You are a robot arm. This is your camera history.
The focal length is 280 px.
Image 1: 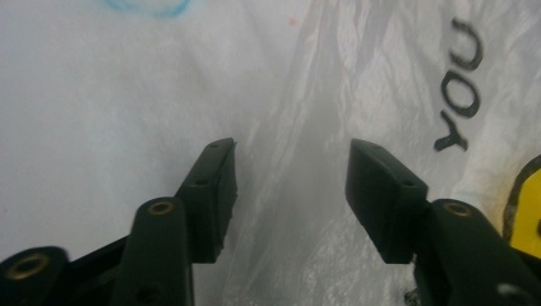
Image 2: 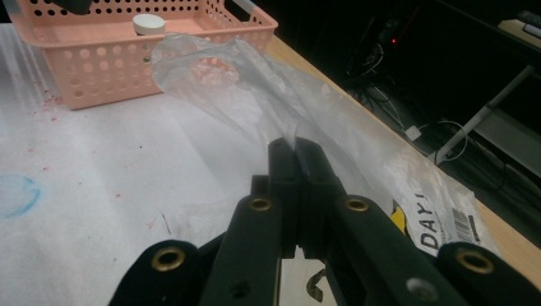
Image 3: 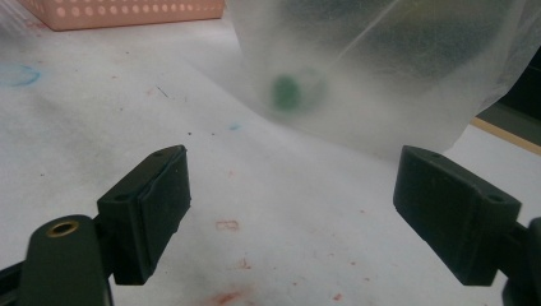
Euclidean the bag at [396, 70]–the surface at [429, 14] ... 4.3 centimeters
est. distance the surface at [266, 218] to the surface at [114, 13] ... 35.2 centimeters
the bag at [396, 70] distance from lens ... 20.7 centimeters
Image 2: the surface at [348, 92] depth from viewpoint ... 179.4 centimeters
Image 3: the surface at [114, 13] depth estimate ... 36.1 centimeters
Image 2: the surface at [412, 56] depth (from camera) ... 173.1 centimeters
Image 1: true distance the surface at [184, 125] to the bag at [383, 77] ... 11.9 centimeters
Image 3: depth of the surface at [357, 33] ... 20.3 centimeters
